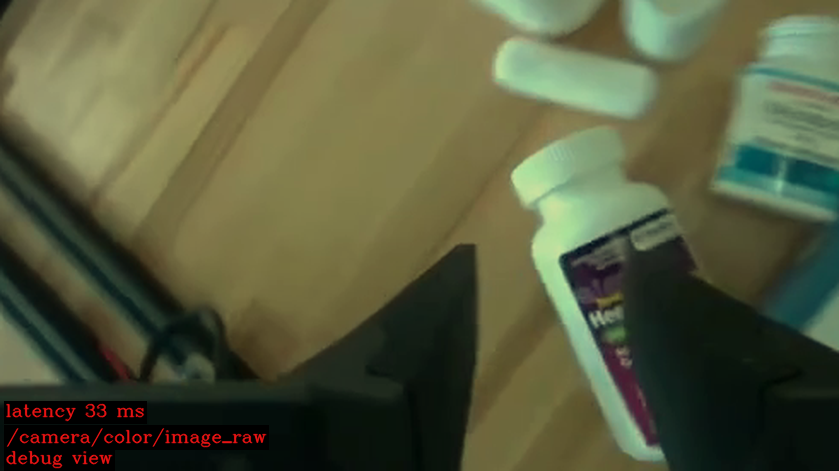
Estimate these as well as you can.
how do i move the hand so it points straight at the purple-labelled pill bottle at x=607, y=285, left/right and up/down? Right 31 mm and down 59 mm.
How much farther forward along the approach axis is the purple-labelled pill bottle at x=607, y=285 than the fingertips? 89 mm.
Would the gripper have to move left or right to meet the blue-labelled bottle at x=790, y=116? Right.
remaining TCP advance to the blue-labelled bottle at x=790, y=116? 126 mm.
